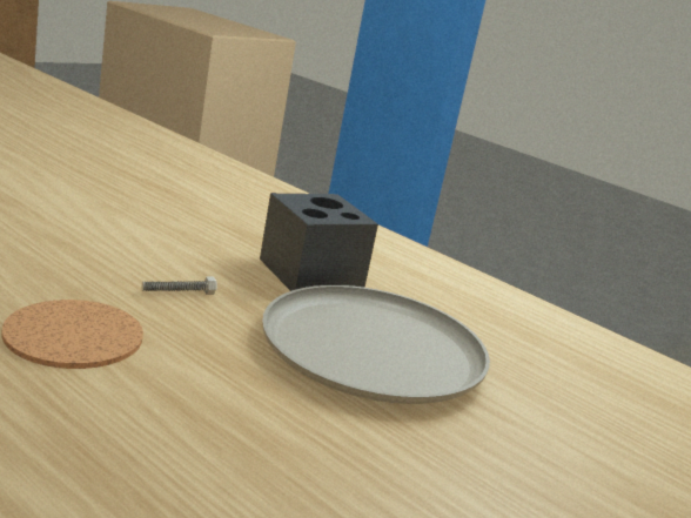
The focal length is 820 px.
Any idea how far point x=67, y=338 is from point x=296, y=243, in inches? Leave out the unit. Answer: 8
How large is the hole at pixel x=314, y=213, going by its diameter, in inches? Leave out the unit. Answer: 1
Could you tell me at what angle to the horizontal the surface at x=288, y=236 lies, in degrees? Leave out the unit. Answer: 90
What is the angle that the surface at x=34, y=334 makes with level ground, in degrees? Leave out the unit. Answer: 0
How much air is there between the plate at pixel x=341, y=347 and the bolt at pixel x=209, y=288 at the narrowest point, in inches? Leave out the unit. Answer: 2
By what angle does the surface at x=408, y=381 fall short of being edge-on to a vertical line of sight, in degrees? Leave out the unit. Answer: 90
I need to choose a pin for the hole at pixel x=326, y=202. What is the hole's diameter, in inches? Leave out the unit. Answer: 1
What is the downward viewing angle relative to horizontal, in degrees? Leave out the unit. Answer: 21
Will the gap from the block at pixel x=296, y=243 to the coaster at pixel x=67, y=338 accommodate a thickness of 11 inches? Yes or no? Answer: No
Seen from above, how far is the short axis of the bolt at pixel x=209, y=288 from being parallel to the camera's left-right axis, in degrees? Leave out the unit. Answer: 62
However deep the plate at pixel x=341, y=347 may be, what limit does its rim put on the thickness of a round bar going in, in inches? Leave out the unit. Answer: 6
